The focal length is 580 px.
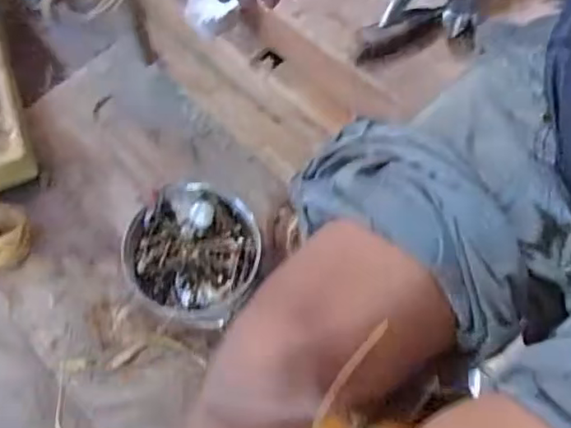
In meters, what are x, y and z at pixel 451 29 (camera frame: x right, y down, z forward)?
(0.151, -0.168, 0.549)

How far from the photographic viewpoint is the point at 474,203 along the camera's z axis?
14.27 inches

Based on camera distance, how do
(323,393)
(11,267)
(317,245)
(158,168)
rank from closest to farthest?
(323,393), (317,245), (11,267), (158,168)

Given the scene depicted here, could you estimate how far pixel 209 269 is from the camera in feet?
2.500

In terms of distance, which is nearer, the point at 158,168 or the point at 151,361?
the point at 151,361

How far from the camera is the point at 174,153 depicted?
84.6 centimetres

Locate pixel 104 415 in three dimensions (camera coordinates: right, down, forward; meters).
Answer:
(-0.219, 0.244, 0.690)

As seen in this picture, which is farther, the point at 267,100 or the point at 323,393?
the point at 267,100

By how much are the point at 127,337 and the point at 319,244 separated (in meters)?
0.430

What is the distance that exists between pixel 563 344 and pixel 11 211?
68.5cm

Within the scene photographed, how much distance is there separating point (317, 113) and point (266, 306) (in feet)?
0.957

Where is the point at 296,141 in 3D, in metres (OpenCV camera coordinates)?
(0.012, -0.082, 0.671)

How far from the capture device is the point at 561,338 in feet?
1.159

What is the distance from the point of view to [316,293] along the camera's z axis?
0.372 m

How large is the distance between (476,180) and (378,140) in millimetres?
71

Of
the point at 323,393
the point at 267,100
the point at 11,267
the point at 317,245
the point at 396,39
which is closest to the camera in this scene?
the point at 323,393

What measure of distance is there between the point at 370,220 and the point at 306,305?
0.068 meters

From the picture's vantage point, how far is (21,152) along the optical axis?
799 mm

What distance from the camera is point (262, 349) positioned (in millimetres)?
356

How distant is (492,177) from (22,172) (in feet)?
2.175

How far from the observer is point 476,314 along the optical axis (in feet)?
1.185

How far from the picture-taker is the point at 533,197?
36.0 centimetres

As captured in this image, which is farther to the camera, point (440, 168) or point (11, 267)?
point (11, 267)
